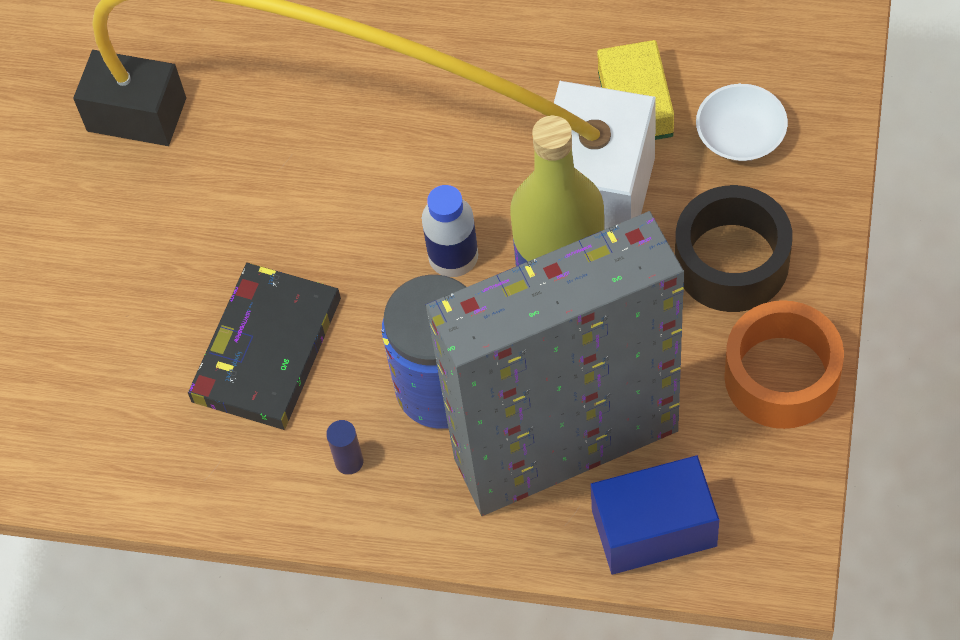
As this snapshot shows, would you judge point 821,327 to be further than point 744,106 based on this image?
No

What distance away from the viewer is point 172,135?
6.705ft

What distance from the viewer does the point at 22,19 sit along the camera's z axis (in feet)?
6.959

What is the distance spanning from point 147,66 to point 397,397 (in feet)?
1.321

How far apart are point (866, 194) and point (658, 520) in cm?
39.7

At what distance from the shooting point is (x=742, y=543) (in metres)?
1.821

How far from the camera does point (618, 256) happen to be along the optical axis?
64.13 inches

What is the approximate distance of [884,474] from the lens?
2595 mm

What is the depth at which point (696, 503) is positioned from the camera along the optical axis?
1774 mm

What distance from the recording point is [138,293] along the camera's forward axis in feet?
6.465

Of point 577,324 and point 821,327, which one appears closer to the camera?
point 577,324

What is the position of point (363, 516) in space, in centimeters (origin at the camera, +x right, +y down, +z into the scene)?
(-9.9, 16.7, 185.5)

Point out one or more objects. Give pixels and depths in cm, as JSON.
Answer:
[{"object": "bottle", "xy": [449, 232], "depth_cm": 189.3}]

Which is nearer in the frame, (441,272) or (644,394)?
(644,394)

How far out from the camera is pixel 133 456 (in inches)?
74.62

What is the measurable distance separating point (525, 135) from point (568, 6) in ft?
0.492

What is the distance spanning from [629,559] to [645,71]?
1.552 ft

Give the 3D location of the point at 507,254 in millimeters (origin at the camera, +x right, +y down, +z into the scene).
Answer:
(25, -59, 1964)
